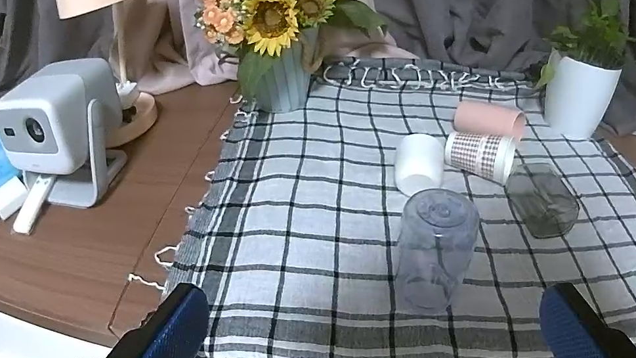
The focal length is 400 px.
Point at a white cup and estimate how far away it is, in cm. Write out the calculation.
Position in the image: (420, 154)
Opposite edges: (395, 163), (443, 166)
Size in the image = √((443 − 395)² + (166 − 163)²) = 48 px
Physical size ≈ 6.2 cm
Distance from the camera = focal length × physical size ÷ size in the image = 400 × 6.2 ÷ 48 = 51.7 cm
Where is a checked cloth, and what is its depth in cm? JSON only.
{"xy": [289, 246], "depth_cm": 45.3}
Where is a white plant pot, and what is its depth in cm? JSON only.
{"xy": [581, 91], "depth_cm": 63.1}
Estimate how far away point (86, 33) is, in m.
0.729
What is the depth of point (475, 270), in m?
0.434
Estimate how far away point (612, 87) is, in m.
0.625
